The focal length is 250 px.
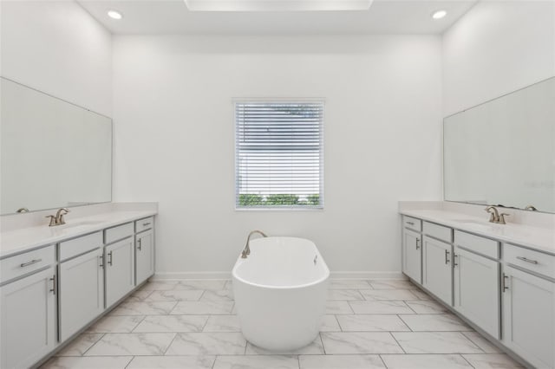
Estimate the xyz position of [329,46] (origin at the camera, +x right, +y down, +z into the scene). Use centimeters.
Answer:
(66, -173, 314)

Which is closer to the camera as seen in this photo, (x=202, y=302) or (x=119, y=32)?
(x=202, y=302)

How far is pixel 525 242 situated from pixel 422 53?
259 centimetres

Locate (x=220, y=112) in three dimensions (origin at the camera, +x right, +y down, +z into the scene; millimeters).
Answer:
(-712, -907, 3148)

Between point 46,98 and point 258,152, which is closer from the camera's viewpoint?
point 46,98

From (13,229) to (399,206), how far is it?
12.4ft

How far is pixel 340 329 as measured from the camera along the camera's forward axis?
2.10 meters

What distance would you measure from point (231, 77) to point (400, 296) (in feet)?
10.5

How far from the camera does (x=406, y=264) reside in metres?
3.04

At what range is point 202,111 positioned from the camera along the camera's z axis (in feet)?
10.3

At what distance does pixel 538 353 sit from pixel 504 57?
2462 mm

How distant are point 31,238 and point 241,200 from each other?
194 centimetres

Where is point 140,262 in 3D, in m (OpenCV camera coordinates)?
(-1.52, 0.86, 2.78)

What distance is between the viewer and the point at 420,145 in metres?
3.16

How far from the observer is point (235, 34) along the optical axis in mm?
3119

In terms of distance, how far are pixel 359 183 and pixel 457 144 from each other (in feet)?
3.90

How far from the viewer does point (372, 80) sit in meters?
3.15

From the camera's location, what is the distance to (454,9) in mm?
2725

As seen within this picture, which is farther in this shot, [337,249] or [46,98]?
[337,249]

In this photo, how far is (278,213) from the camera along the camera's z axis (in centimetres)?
315

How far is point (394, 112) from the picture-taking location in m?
3.16
